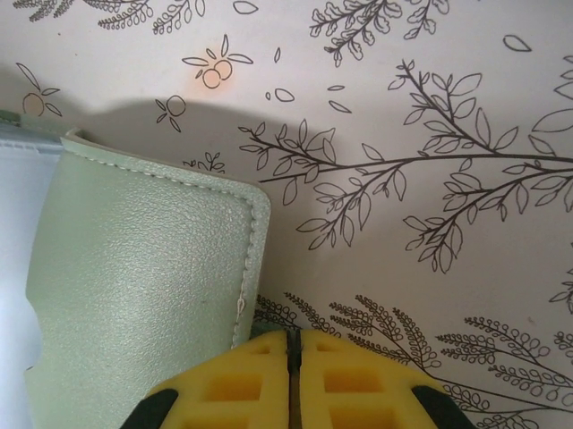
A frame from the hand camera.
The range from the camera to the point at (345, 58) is 8.0 centimetres.
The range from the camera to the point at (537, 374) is 7.9 centimetres.
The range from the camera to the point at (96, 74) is 10.0 centimetres.
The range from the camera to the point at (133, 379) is 8.8 centimetres.
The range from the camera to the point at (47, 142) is 9.7 centimetres.
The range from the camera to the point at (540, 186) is 7.3 centimetres.
